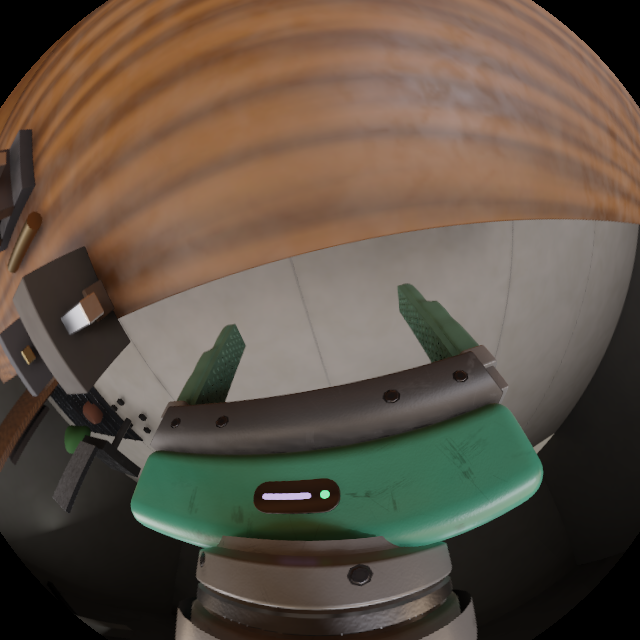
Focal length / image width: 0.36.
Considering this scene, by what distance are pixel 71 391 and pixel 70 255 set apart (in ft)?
0.438

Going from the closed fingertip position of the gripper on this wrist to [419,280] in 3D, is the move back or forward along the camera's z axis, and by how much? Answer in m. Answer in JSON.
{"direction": "forward", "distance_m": 0.886}

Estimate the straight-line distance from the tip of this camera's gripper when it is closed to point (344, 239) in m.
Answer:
0.059

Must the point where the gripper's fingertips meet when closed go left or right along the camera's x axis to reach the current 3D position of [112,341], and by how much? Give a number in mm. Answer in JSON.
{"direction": "left", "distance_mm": 211}

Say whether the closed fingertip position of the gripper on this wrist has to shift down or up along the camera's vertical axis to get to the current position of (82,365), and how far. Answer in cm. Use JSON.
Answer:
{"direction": "down", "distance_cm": 4.3}

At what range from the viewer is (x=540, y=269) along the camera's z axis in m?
0.985

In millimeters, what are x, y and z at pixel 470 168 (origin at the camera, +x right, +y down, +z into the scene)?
(117, -117, 125)

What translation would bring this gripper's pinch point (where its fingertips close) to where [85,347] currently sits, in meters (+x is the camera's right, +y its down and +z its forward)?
(-0.214, 0.027, -0.019)

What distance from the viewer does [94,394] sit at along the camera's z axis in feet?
4.857

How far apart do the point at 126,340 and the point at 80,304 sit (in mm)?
98

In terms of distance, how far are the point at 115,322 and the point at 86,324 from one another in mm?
77

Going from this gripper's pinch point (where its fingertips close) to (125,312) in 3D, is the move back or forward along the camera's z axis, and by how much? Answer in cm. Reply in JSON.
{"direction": "forward", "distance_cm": 2.7}

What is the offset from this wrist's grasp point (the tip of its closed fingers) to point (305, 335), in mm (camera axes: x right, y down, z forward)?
(-72, 81, 1026)

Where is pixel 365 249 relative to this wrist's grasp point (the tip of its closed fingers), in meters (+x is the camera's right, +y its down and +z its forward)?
(0.201, -0.306, 0.811)

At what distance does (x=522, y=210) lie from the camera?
13.7 cm

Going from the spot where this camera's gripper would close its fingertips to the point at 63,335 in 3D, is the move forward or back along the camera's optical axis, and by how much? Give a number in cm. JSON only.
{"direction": "back", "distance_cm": 4.3}

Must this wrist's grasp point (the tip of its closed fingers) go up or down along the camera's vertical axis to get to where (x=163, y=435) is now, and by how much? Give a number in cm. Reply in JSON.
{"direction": "down", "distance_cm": 4.1}

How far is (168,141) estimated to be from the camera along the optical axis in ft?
0.360

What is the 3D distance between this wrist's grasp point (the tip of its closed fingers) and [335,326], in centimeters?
100.7

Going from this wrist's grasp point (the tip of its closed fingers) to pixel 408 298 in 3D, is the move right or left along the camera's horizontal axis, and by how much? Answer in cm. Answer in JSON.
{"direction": "right", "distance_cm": 5.3}
